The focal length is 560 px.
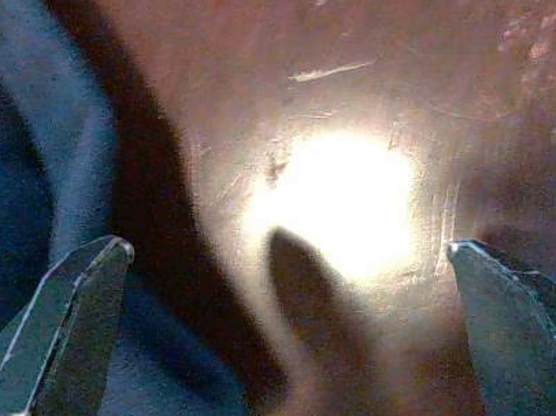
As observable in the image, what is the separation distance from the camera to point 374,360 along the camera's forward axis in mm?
147

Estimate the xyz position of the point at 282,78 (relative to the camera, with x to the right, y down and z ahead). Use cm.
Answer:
(0.1, -3.7, 15.7)

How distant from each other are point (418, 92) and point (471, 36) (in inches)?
0.72

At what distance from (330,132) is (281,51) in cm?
2.8

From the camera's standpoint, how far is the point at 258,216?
0.157 m

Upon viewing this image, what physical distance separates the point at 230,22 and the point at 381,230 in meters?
0.076

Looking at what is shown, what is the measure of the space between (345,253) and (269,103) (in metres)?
0.047

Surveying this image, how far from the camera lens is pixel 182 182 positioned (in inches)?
6.54

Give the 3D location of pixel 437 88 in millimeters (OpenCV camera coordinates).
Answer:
(40, -30, 139)

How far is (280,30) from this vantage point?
0.519ft

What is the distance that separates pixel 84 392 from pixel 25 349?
1.3 centimetres

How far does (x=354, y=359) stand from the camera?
0.149 m

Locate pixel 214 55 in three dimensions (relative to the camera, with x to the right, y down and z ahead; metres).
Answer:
(-0.019, -0.046, 0.166)

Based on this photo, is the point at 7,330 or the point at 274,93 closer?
the point at 7,330

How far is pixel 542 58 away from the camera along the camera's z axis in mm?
130

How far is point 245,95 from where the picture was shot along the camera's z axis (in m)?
0.161

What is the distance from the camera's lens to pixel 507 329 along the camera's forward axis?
3.51 inches

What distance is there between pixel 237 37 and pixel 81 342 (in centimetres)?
11.0

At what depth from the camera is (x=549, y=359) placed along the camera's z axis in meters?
0.076

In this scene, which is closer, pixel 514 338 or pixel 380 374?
pixel 514 338

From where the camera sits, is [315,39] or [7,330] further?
[315,39]
